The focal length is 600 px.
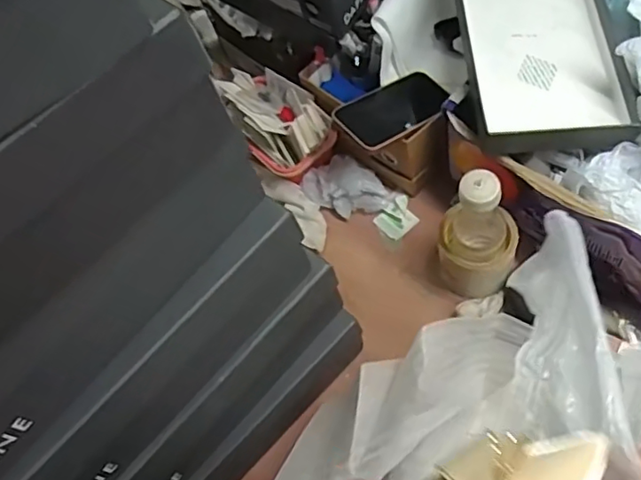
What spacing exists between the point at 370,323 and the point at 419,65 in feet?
1.08

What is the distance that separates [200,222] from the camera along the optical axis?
0.43m

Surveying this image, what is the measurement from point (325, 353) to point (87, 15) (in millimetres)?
417

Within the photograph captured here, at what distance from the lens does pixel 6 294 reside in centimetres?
32.6

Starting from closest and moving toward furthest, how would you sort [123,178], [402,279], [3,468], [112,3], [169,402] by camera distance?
[112,3] → [123,178] → [3,468] → [169,402] → [402,279]

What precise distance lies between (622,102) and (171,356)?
1.675 feet

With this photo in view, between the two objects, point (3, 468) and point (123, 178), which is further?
point (3, 468)

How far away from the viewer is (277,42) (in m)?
0.81

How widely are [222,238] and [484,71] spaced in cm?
34.5

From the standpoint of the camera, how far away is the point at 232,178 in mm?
428

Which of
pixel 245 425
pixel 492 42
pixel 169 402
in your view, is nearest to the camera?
pixel 169 402

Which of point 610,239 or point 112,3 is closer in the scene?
point 112,3

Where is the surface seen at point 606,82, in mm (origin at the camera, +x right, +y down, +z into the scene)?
(326, -180, 633)

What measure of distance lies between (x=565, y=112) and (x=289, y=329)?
361mm

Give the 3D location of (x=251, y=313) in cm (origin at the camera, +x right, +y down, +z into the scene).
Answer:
(-5.1, 5.9, 50.6)

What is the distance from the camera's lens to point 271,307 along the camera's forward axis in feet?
1.73

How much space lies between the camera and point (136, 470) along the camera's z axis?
0.50 meters

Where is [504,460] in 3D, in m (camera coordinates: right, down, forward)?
(0.098, 0.117, 0.306)

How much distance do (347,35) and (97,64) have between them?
50.6 centimetres

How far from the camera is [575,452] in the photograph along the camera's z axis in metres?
0.30

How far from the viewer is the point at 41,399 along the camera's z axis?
0.40 metres

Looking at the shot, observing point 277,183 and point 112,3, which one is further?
point 277,183

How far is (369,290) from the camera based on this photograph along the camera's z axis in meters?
0.73
